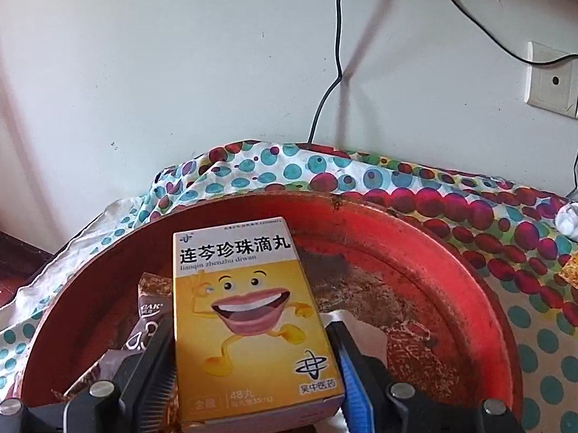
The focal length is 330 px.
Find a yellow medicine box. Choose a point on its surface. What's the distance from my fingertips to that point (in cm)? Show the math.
Where the fingertips would meet: pixel (251, 323), depth ≈ 13.1 cm
Yellow medicine box: pixel (253, 350), depth ≈ 10.1 cm
Ahead = object depth - fingertip depth = 10.1 - 13.1 = -3.0 cm
Right of the fingertips ≈ 0.1 cm
Down from the fingertips ≈ 0.1 cm
Distance = sqrt(ahead^2 + right^2 + down^2) = sqrt((-3.0)^2 + 0.1^2 + 0.1^2) = 3.0 cm
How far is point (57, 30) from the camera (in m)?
0.523
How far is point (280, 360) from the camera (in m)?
0.098
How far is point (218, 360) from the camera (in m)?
0.099
